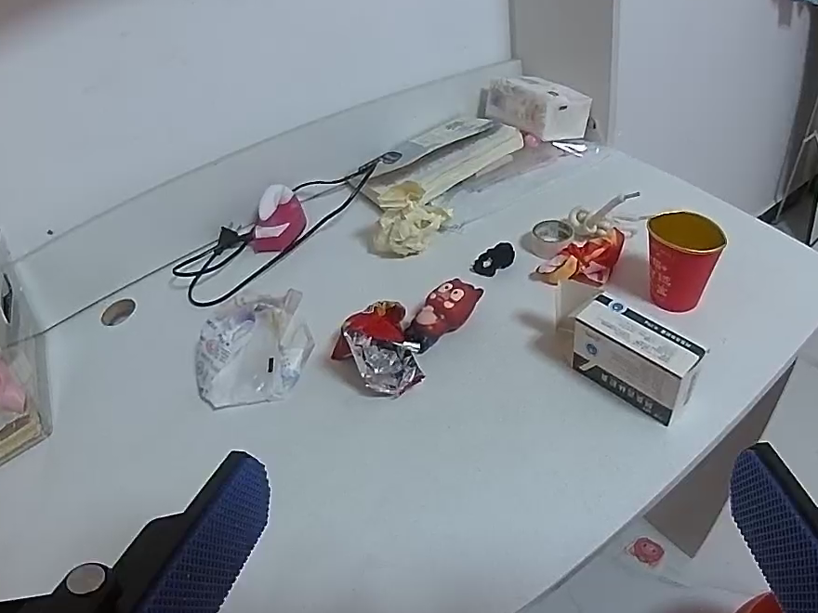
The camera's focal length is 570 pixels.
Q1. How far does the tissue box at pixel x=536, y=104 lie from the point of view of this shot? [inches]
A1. 28.7 in

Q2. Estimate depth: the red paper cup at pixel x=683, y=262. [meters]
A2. 0.487 m

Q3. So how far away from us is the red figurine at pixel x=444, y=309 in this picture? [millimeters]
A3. 502 mm

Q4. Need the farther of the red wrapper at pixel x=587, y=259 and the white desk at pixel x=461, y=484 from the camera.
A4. The red wrapper

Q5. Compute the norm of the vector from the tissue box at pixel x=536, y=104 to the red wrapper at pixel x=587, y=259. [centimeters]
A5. 28.4 cm

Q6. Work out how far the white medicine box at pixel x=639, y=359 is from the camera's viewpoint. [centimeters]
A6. 41.6 cm

